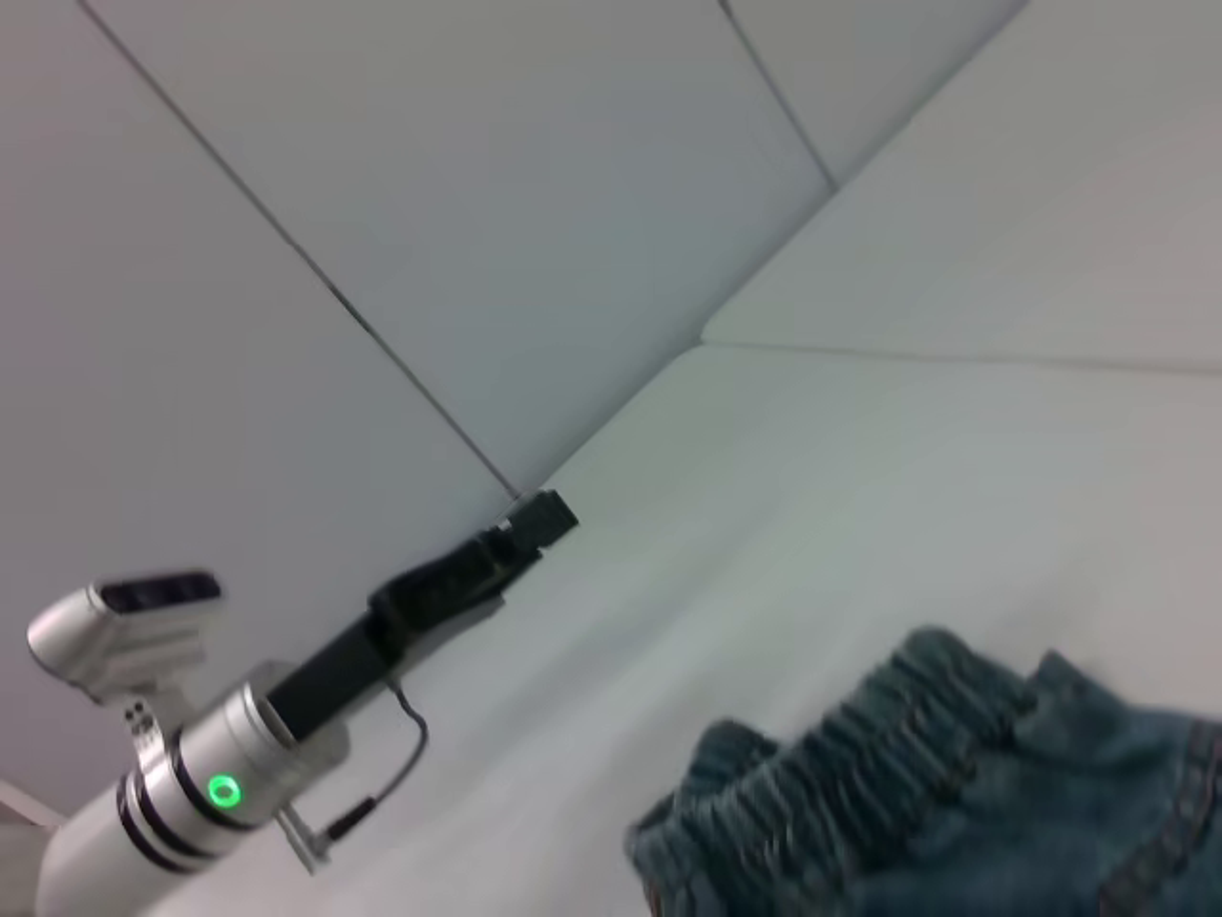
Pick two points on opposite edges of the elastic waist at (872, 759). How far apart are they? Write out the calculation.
Real size ≈ 13.2 cm
Opposite edges: (640, 875), (1025, 683)
Size in the image = √((1025 − 640)² + (875 − 683)²) = 430 px
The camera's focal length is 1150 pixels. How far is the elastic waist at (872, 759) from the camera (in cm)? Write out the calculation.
Distance = focal length × real size ÷ size in the image = 1150 × 13.2 ÷ 430 = 35.3 cm
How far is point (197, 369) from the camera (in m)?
0.813
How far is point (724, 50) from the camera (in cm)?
95.6
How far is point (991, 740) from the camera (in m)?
0.338
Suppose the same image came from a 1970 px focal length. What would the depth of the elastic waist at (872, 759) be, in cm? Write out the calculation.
Distance = focal length × real size ÷ size in the image = 1970 × 13.2 ÷ 430 = 60.5 cm
